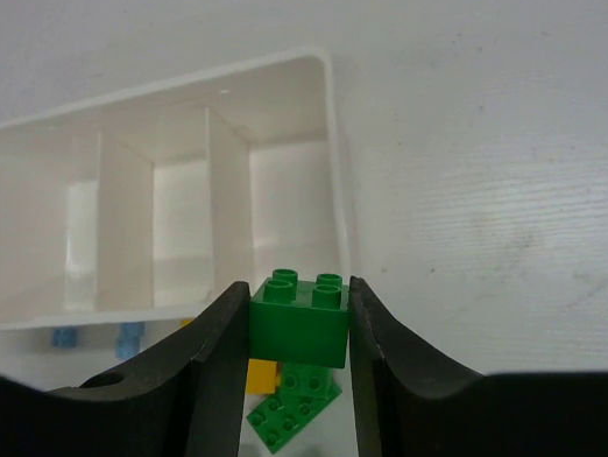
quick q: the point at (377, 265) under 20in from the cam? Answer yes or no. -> Yes.
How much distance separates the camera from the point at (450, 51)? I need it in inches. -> ~12.9in.
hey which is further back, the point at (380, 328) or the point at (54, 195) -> The point at (54, 195).
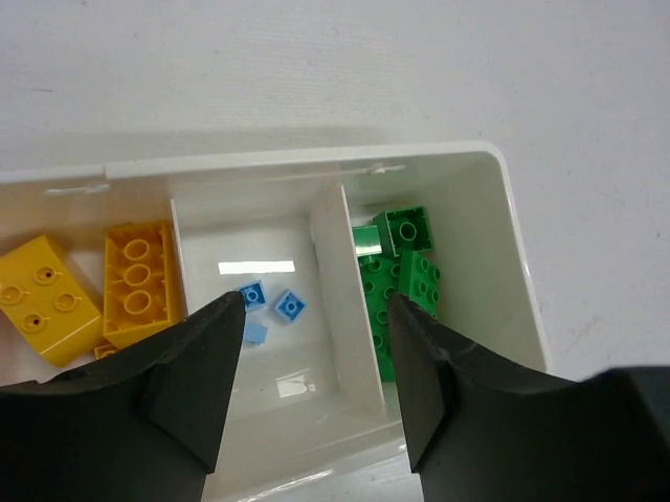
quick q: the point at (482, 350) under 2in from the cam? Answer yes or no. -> No.
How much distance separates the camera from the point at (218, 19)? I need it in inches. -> ~11.2in.
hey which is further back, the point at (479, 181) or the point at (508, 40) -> The point at (508, 40).
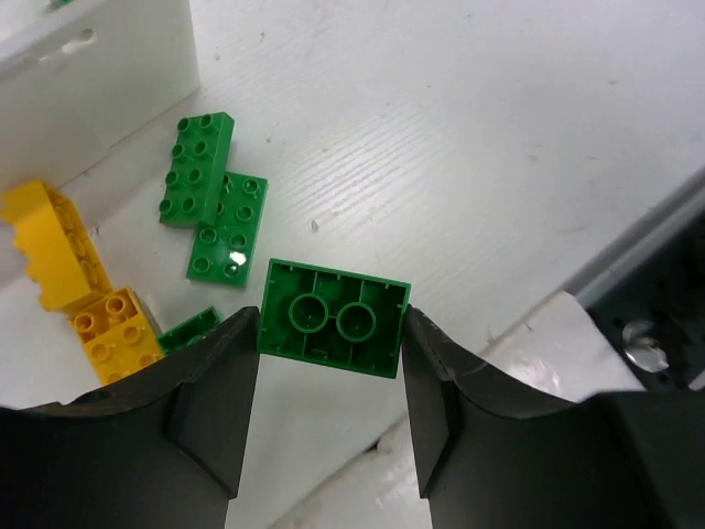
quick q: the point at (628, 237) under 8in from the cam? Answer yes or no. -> No.
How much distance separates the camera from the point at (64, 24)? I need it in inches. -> ~6.2in.
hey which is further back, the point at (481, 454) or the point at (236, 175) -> The point at (236, 175).
